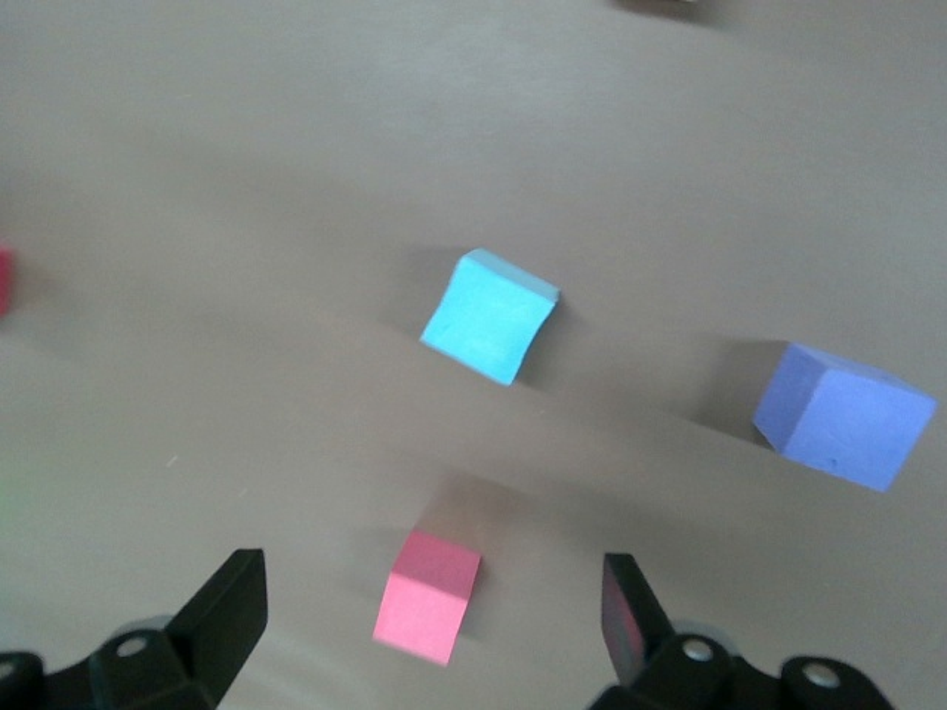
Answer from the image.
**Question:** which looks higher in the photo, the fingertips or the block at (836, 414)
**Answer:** the block at (836, 414)

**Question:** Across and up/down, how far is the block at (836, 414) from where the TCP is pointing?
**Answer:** 21.5 centimeters to the right / 0.9 centimeters up

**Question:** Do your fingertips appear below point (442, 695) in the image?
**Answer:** no

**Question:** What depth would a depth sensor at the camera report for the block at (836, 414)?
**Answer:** roughly 32.1 centimeters

